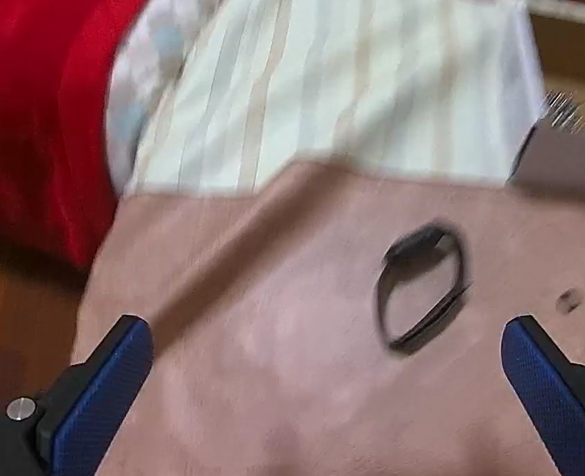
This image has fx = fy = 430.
how far is the spot at (303,124) from the spot at (202,259) in real life
Answer in a sentence. The distance of the spot at (202,259) from the spot at (303,124) is about 5 inches.
More than 5 inches between the camera and the spot at (257,268)? Reply YES or NO. YES
Tell me how far into the scene the spot at (458,187) sits, measured from the camera. Answer in a sentence. By my estimate, the spot at (458,187) is 11 inches from the camera.
For the spot at (303,124) and the spot at (202,259), which is farther from the camera? Answer in a sentence. Of the spot at (303,124) and the spot at (202,259), the camera is farther from the spot at (303,124).
So how far away from us is the spot at (319,110) in this picture? Answer in a sentence. The spot at (319,110) has a depth from the camera of 12 inches.
how far is the spot at (432,337) from the spot at (257,268) in real life
Answer in a sentence. The real-world distance between the spot at (257,268) and the spot at (432,337) is approximately 5 inches.
Say the depth of the spot at (113,22). Answer in a sentence. The picture puts the spot at (113,22) at a depth of 13 inches.
What's the as-the-crow-flies distance from the spot at (319,110) to the spot at (458,187)? Answer in a sentence. The real-world distance between the spot at (319,110) and the spot at (458,187) is approximately 5 inches.
